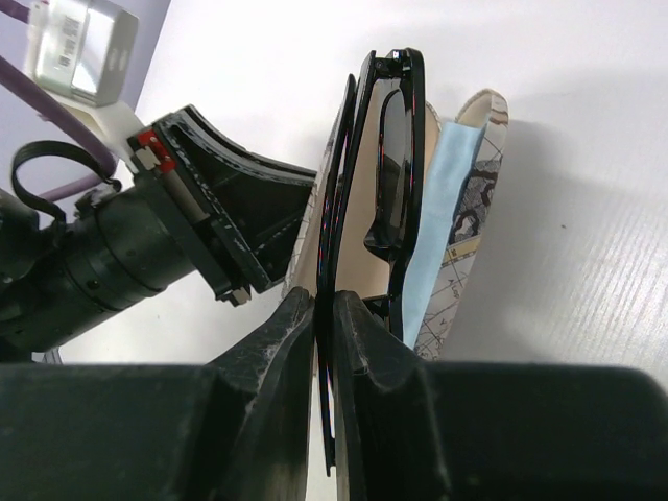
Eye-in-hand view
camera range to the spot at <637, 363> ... 156 millimetres
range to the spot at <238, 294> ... 208 millimetres
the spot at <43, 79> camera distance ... 168 millimetres
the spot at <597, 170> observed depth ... 177 millimetres
